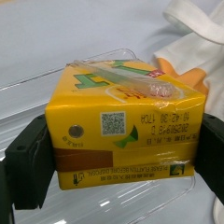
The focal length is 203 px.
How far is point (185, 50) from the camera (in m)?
0.293
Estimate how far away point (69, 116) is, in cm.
7.8
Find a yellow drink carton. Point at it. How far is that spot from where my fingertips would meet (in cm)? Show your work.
Where the fingertips would meet: pixel (121, 125), depth ≈ 11.4 cm
Yellow drink carton: pixel (123, 126), depth ≈ 8.1 cm
Forward = object depth − fingertip depth = 8.1 − 11.4 = -3.3 cm
Right of the fingertips ≈ -0.2 cm
Down from the fingertips ≈ -0.2 cm
Straight-line distance = √(forward² + right² + down²) = √((-3.3)² + (-0.2)² + (-0.2)²) = 3.3 cm
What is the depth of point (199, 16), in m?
0.231
